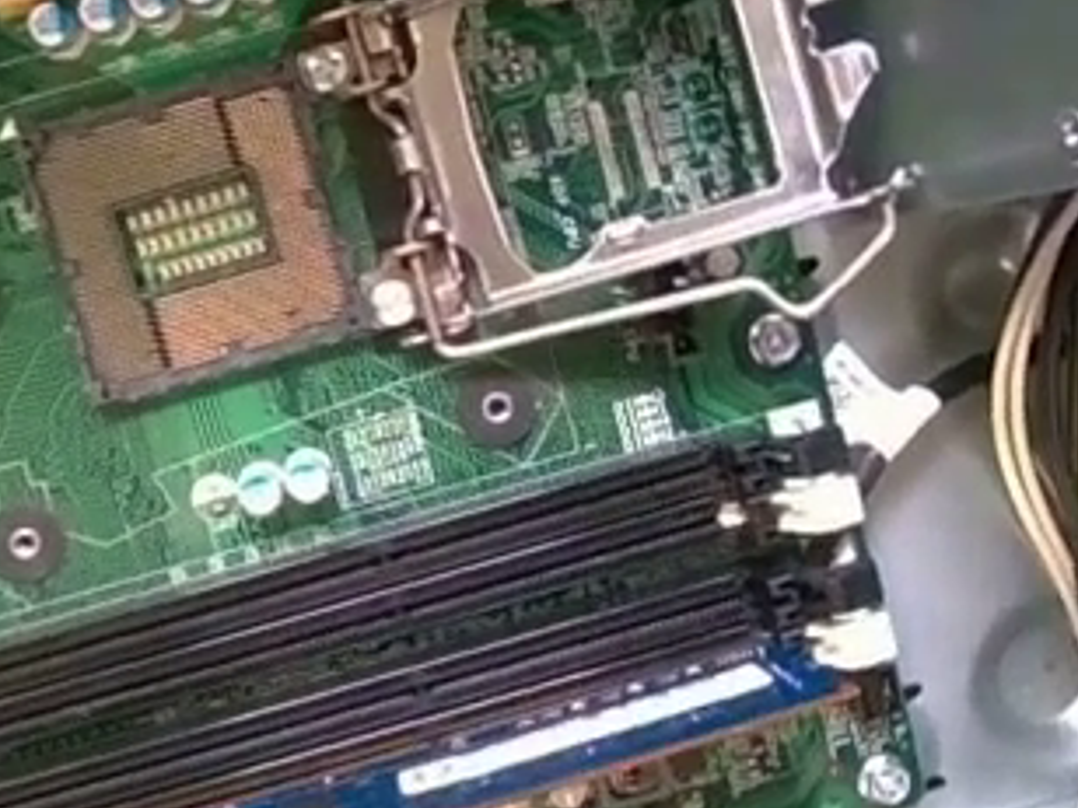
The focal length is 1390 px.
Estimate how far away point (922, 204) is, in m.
0.184
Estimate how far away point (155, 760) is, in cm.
21.1
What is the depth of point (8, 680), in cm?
21.0
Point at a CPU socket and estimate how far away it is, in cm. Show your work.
Location: (187, 246)
Opposite edges: (156, 98), (237, 369)
Span in the image = √((237 − 156)² + (369 − 98)²) = 283 px
Physical span ≈ 4.2 cm
Depth = focal length × physical span / span in the image = 1390 × 4.2 / 283 = 20.6 cm
